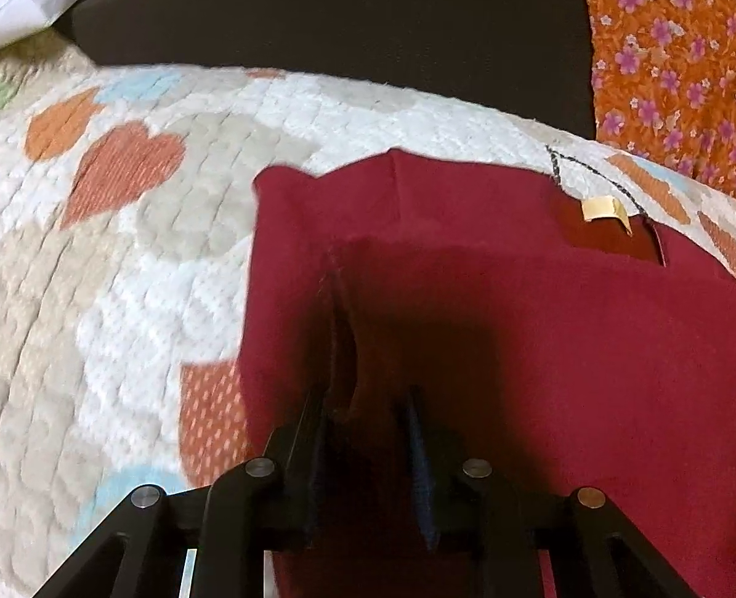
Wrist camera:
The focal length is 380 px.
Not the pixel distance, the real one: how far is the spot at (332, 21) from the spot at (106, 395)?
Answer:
346 millimeters
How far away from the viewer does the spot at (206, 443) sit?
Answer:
129 millimeters
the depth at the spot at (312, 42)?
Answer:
301 millimeters
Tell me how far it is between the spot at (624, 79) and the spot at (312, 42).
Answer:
325 millimeters
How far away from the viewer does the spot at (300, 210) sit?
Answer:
174 millimeters
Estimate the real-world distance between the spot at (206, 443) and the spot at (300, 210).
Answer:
111 millimeters
